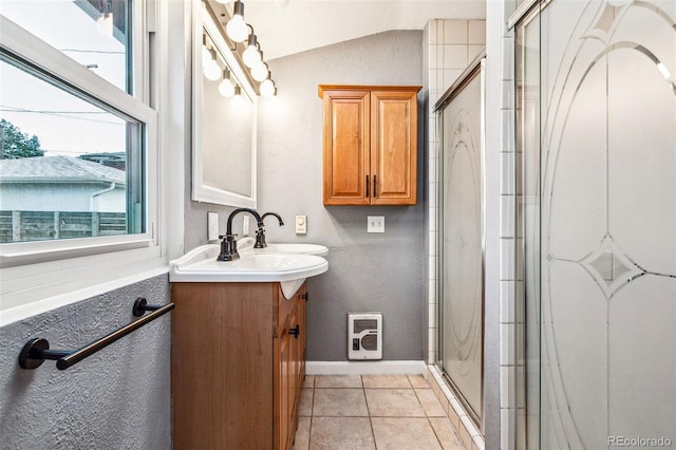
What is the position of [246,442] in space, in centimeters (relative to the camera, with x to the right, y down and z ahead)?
(-31, 73, 109)

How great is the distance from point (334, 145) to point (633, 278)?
171cm

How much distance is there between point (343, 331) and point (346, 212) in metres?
0.84

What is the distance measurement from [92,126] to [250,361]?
0.84 m

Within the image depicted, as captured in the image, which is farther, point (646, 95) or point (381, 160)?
point (381, 160)

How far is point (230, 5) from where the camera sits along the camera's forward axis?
152 cm

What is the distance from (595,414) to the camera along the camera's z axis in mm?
750

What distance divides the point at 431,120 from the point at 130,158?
5.81 ft

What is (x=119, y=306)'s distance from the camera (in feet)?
2.81

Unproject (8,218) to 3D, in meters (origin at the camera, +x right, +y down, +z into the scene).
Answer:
(-0.66, -0.01, 0.65)

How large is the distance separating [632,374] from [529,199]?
525 millimetres

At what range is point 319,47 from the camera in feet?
7.43

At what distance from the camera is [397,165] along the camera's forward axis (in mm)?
2109

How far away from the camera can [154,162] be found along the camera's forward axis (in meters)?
1.13

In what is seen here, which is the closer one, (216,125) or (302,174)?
(216,125)

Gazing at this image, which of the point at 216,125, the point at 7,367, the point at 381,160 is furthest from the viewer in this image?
the point at 381,160

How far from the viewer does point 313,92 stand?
2287 mm

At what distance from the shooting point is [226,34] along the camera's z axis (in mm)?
1558

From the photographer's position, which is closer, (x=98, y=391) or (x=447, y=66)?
(x=98, y=391)

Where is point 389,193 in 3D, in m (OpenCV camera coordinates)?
(0.34, -0.20, 2.12)

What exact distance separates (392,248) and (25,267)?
193 cm

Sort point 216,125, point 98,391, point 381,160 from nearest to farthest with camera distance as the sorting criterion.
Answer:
point 98,391 → point 216,125 → point 381,160

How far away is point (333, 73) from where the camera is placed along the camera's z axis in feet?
7.53
